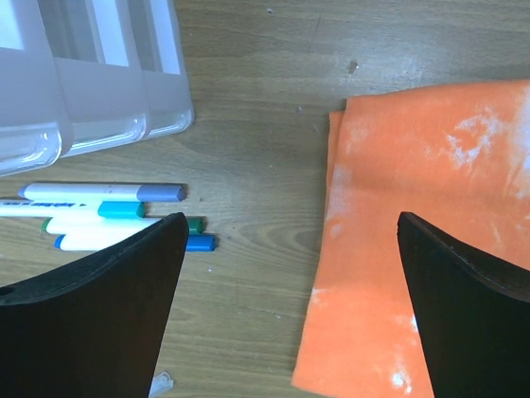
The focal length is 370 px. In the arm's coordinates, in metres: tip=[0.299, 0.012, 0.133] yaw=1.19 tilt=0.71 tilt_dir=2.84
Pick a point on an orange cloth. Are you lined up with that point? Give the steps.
Orange cloth: at (497, 161)
Where the gripper would land, going straight down: (308, 173)
Offset right in the picture ≈ 0.116 m
Offset up in the picture ≈ 0.012 m
Picture right, in the arm's axes = (cos(yaw), sin(yaw)) = (cos(1.19), sin(1.19)) = (0.372, 0.928)
Picture up, in the arm's axes = (-sin(yaw), cos(yaw)) = (-0.928, 0.372)
Move = offset right * picture right + offset up * picture up = 0.116 * (0.372, 0.928) + 0.012 * (-0.928, 0.372) = (0.032, 0.112) m
Target = tip + move = (0.299, 0.012) + (0.032, 0.112) = (0.331, 0.124) m
Length of the move = sqrt(0.032^2 + 0.112^2) = 0.116 m
Lined up (within 0.02 m)? 0.116 >= 0.02, so no
